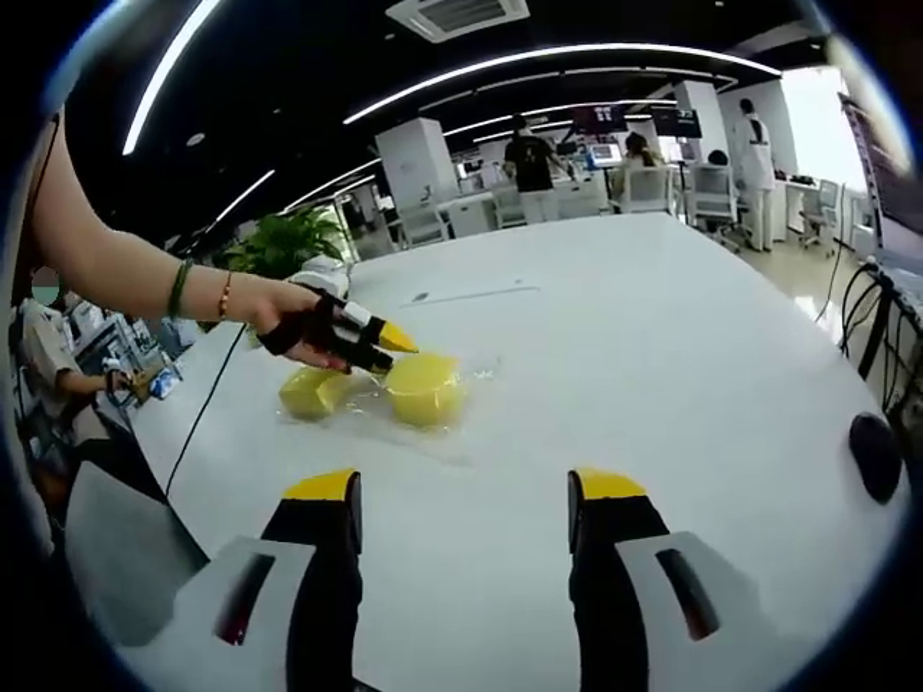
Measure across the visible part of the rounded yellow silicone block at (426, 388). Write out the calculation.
True size ~ 7.3 cm
Edge pixels: (390, 397), (459, 381)
Apparent size = sqrt((459 - 390)**2 + (397 - 381)**2) = 71 px
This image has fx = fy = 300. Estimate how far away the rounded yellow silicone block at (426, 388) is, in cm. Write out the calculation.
Distance = focal length * true size / apparent size = 300 * 7.3 / 71 = 30.8 cm
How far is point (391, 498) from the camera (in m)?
0.23
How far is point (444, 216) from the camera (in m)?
3.22
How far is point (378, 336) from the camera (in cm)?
34.3
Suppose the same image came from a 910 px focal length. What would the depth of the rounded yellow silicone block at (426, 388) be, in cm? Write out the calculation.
Distance = focal length * true size / apparent size = 910 * 7.3 / 71 = 93.6 cm
